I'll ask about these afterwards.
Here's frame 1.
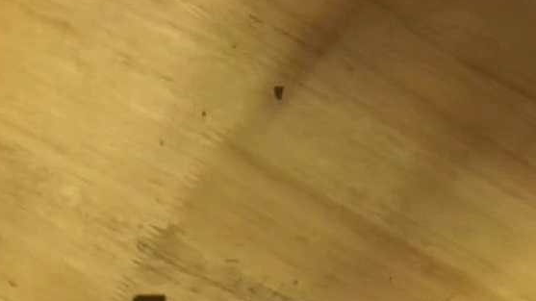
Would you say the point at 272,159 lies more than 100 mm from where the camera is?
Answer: Yes
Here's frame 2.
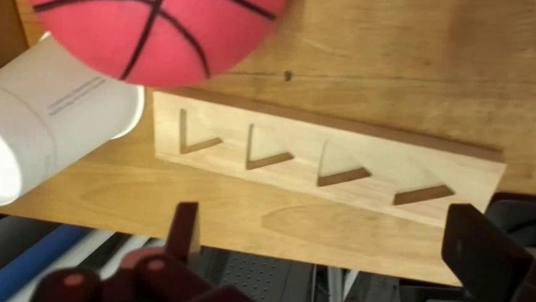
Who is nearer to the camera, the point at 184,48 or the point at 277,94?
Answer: point at 184,48
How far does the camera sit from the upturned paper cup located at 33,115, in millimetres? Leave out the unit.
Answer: 238
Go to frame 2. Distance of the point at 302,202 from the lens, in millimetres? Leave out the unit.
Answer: 327
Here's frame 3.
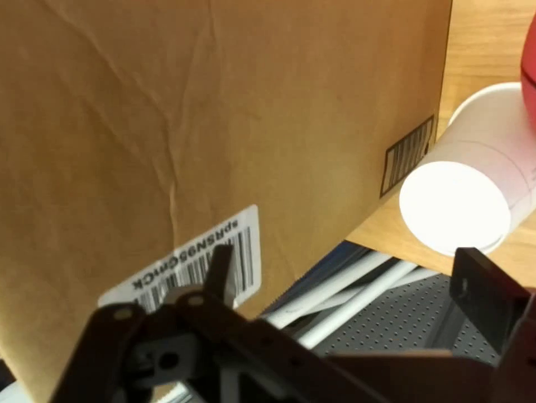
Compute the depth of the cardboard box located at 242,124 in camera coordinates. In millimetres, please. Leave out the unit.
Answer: 169
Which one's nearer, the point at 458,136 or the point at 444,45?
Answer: point at 458,136
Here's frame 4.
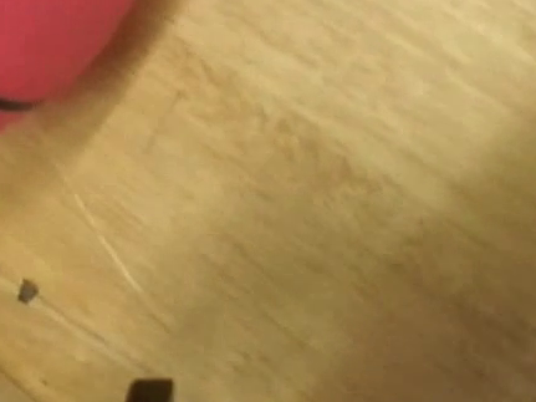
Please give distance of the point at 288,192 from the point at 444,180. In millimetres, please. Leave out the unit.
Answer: 36
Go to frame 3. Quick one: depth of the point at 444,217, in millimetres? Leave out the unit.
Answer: 239
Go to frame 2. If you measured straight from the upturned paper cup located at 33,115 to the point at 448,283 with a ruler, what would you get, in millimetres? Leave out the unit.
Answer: 290
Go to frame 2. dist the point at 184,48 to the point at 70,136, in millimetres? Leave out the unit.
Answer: 102
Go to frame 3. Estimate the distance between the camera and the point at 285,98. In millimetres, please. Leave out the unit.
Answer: 184
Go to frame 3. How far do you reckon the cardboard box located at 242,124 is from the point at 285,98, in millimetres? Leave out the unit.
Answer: 28
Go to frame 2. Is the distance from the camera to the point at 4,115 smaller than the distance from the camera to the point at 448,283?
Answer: Yes
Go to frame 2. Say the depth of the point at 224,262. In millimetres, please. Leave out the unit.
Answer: 1127
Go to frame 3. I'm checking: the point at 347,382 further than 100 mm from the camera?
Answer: No
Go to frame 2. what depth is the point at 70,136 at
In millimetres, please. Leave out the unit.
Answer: 256
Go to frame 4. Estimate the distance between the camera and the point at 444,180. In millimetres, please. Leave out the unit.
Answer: 209
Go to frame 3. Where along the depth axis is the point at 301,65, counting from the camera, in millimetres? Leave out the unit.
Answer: 186
